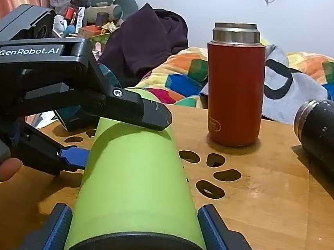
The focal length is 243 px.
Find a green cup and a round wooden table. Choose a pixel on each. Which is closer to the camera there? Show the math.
Green cup: at (134, 203), depth ≈ 9.6 cm
Round wooden table: at (275, 222), depth ≈ 15.0 cm
Compare the depths: 9.6 < 15.0
Closer to the camera: green cup
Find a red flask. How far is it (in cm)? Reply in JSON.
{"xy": [234, 86], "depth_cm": 21.4}
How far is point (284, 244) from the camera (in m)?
0.131
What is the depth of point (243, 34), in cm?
19.1
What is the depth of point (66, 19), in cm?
185.3
